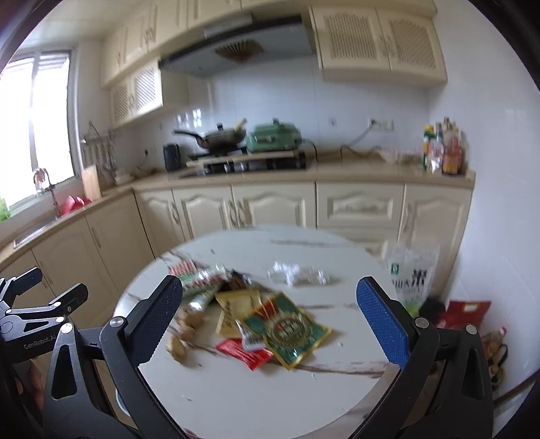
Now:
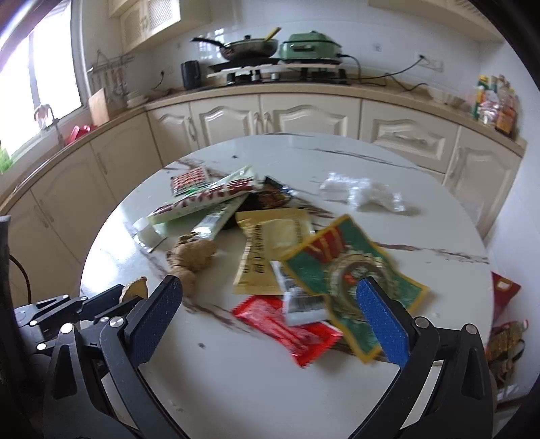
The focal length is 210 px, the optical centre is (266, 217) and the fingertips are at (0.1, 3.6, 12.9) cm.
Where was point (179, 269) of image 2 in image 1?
[185, 326]
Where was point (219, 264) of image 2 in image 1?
[207, 323]
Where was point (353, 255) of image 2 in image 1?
[282, 314]
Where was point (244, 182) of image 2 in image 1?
[219, 276]
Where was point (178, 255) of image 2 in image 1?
[183, 319]
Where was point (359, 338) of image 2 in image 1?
[284, 356]
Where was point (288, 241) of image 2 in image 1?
[245, 309]
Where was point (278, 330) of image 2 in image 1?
[239, 353]
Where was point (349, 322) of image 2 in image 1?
[278, 348]
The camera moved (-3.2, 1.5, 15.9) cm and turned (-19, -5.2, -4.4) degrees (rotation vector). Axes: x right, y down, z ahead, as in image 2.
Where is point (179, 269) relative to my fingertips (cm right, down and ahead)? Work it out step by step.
Match in image 1: (185, 326)
Lens distortion: too large to triangulate
Depth ≈ 17.4 cm
Right of the camera ≈ -7.9 cm
Down from the camera ≈ 4.8 cm
Offset = (right, down, depth) − fingertips = (-7.9, 4.8, 17.4) − (0.1, 3.6, 12.9) = (-8.0, 1.2, 4.5) cm
Between the fingers? no
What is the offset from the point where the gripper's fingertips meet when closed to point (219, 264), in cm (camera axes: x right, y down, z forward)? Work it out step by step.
Match in image 1: (207, 323)
Lens distortion: too large to triangulate
Depth ≈ 20.0 cm
Right of the camera ≈ -4.7 cm
Down from the camera ≈ 4.7 cm
Offset = (right, down, depth) − fingertips = (-4.7, 4.7, 20.0) − (0.1, 3.6, 12.9) = (-4.8, 1.1, 7.1) cm
Between the fingers? no
